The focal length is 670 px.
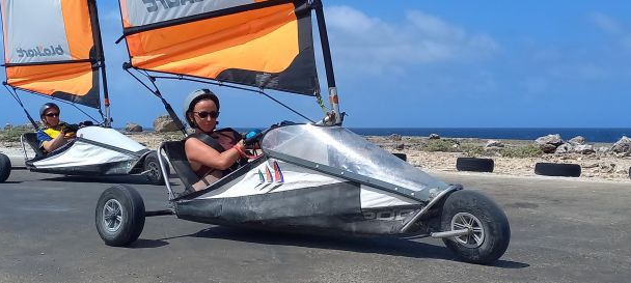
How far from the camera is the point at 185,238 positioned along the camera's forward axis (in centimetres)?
667

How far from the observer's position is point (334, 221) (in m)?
5.71

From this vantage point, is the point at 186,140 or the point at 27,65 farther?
the point at 27,65

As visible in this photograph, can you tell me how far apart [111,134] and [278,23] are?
22.2ft

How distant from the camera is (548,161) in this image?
2193 centimetres

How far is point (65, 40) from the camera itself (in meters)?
19.1

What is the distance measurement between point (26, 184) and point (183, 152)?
7.37 meters

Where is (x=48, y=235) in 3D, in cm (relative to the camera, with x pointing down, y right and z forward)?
(96, -271, 675)

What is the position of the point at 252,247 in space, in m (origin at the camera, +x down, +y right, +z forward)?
(0.96, -0.57, 6.12)

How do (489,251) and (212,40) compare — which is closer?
(489,251)

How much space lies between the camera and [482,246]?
5.18m

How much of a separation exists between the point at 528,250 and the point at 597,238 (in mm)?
1168

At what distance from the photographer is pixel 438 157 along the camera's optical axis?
23329 mm

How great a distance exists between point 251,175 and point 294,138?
0.54 metres

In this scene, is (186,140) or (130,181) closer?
(186,140)

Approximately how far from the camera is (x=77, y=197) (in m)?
10.6

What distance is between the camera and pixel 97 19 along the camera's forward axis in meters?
19.1

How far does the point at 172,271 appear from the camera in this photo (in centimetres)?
511

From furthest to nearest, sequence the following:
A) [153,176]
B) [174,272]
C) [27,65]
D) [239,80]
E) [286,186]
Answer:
1. [27,65]
2. [153,176]
3. [239,80]
4. [286,186]
5. [174,272]

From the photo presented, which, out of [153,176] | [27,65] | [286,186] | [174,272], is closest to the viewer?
[174,272]

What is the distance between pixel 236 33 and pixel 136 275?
4252 mm

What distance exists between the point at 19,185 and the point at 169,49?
5.80 m

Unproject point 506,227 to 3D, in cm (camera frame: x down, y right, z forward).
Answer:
(65, 144, 513)
